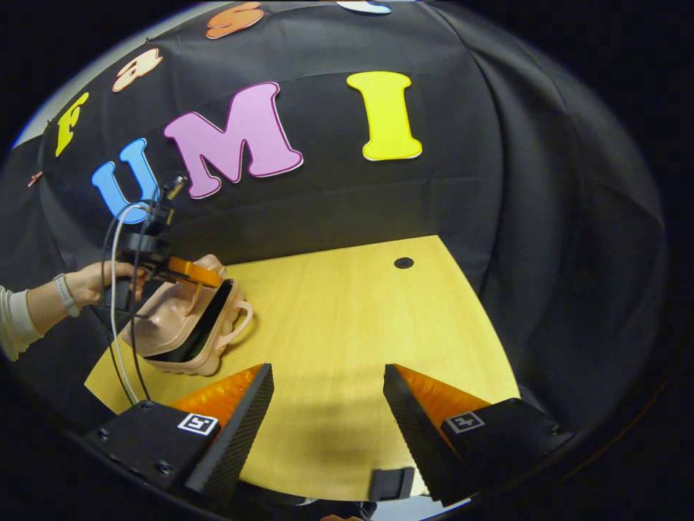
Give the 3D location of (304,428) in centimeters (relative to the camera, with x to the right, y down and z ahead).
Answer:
(-5.6, 29.4, 26.3)

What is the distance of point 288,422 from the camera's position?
27.4 centimetres

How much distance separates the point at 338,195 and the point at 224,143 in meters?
0.354

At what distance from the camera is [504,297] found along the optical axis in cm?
68.8

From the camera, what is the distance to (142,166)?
17.23 inches

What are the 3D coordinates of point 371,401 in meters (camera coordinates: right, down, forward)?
(0.045, 0.246, 0.296)

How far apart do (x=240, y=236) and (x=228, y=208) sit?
12.0cm

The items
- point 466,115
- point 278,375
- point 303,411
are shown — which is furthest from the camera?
point 466,115

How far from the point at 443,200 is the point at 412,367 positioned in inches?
20.80

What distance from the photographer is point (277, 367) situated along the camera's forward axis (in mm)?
383

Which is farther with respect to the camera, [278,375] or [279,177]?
[279,177]

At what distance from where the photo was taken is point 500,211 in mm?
640

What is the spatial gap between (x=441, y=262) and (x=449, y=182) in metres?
0.264

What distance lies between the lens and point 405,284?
536 mm

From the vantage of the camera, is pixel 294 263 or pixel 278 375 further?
pixel 294 263

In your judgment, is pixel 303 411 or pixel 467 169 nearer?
pixel 303 411

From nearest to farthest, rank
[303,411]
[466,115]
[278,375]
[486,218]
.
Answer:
[303,411], [278,375], [466,115], [486,218]

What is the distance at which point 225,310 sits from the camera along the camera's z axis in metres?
0.474

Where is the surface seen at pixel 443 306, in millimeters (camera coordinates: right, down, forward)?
(204, 106, 445)

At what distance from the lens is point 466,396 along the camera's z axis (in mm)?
87

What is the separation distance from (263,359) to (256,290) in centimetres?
27.7

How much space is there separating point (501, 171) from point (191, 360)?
0.982m

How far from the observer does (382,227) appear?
0.681 metres
